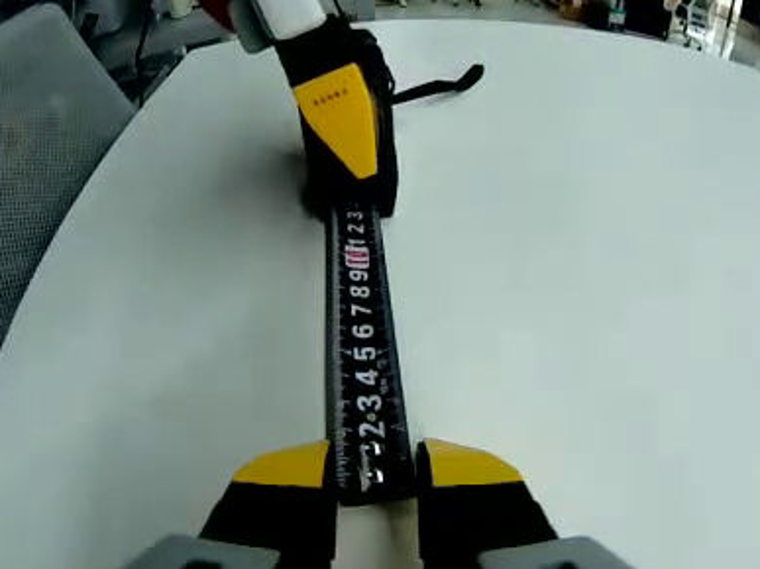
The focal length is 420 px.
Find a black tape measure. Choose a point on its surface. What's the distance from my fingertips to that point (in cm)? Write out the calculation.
Where the fingertips would meet: pixel (394, 437), depth ≈ 12.5 cm
Black tape measure: pixel (372, 450), depth ≈ 11.1 cm
Ahead = object depth − fingertip depth = 11.1 − 12.5 = -1.4 cm
Right of the fingertips ≈ -0.7 cm
Down from the fingertips ≈ -0.3 cm
Distance = √(ahead² + right² + down²) = √((-1.4)² + (-0.7)² + (-0.3)²) = 1.6 cm
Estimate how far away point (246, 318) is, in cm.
17.0
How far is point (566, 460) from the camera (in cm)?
12.1
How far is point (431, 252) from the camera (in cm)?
19.6
